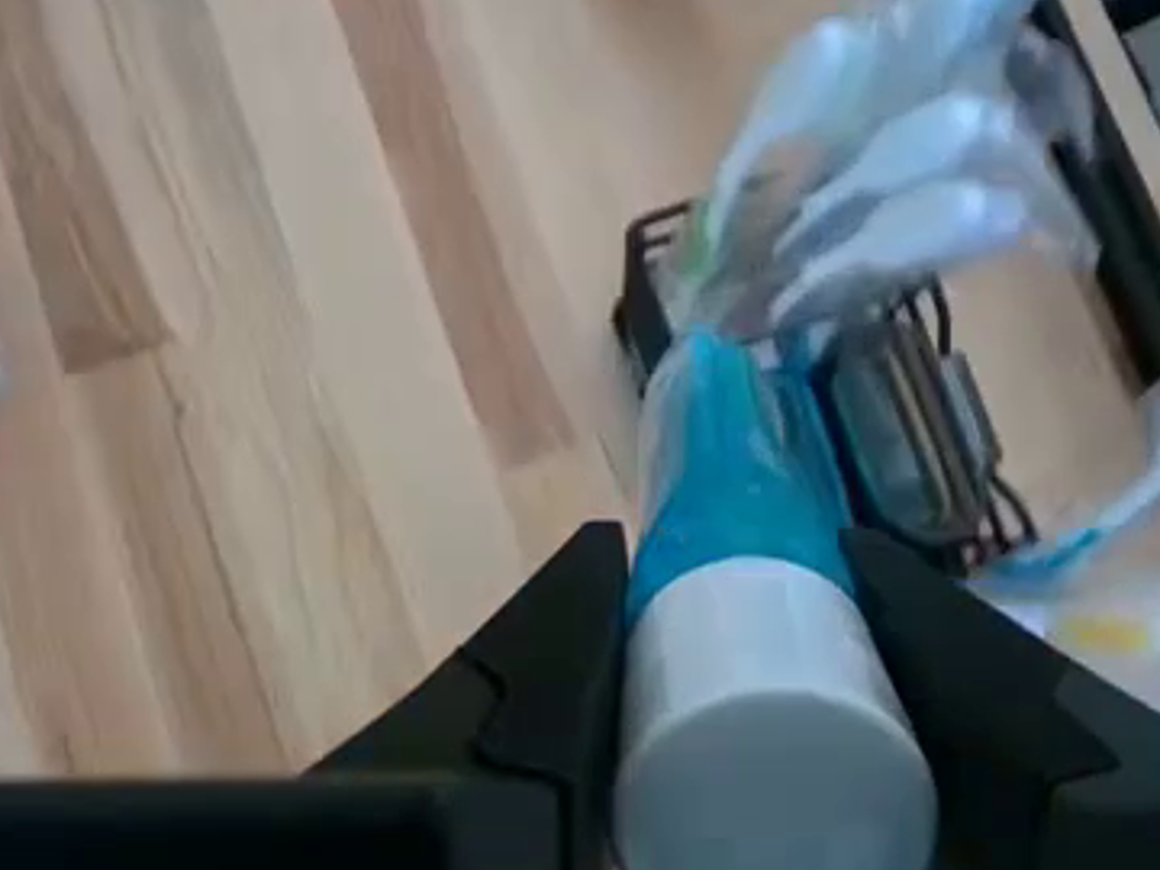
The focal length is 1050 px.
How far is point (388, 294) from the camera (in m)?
0.37
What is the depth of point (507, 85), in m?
0.39
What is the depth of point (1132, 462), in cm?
36.9
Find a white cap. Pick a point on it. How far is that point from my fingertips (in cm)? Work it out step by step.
Where the fingertips would meet: at (735, 568), depth: about 10.9 cm
White cap: at (778, 816), depth: about 7.0 cm
Ahead = object depth - fingertip depth = 7.0 - 10.9 = -3.9 cm
Right of the fingertips: about -0.1 cm
Down from the fingertips: about 1.0 cm
Distance = sqrt(ahead^2 + right^2 + down^2) = sqrt((-3.9)^2 + (-0.1)^2 + 1.0^2) = 4.0 cm
